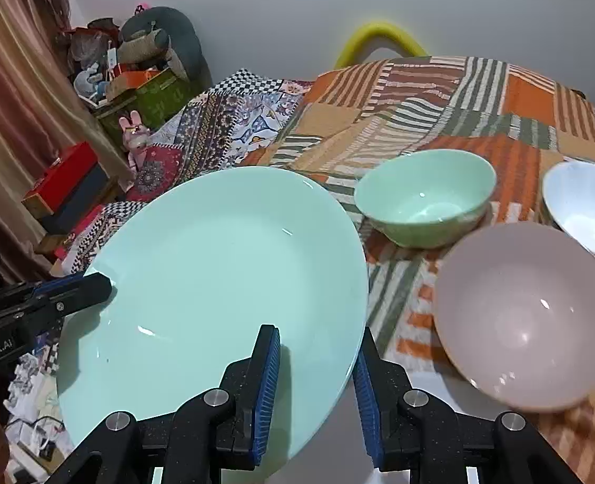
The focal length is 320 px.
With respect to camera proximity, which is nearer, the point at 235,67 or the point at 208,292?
the point at 208,292

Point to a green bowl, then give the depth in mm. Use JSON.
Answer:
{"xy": [426, 204], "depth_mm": 338}

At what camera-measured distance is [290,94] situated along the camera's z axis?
875 mm

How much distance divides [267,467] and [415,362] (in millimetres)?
176

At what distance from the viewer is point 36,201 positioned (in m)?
0.760

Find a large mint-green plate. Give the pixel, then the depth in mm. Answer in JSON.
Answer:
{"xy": [215, 288], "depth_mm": 158}

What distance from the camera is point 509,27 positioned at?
0.964 metres

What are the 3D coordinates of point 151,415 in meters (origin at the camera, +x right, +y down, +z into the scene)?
(-0.068, 0.079, 0.124)

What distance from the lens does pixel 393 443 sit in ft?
0.205

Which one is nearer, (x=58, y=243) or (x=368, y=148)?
(x=368, y=148)

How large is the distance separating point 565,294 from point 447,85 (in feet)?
1.764

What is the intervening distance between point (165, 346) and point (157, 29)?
173.0 centimetres

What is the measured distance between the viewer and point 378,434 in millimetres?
67

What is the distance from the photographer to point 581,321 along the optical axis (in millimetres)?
172

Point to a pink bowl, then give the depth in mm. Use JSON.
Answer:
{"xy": [526, 309], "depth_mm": 215}

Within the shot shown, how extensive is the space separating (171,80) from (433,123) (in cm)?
139.0

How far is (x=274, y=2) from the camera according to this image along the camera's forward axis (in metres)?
1.221

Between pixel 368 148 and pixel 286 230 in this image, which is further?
pixel 368 148

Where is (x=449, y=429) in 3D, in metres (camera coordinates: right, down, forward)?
(0.035, 0.043, 0.060)

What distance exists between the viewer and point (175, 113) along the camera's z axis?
1445 mm
